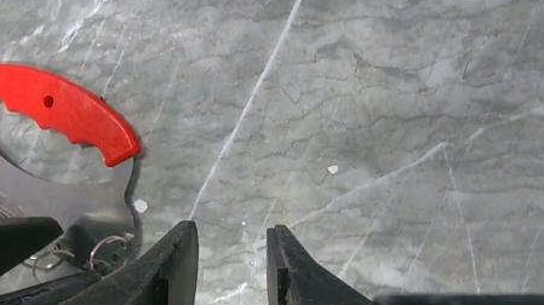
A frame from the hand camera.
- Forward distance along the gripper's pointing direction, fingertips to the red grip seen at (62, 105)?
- 10.3 centimetres
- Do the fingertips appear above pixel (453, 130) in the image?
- No
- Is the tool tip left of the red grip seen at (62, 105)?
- No
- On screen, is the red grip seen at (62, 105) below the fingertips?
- No
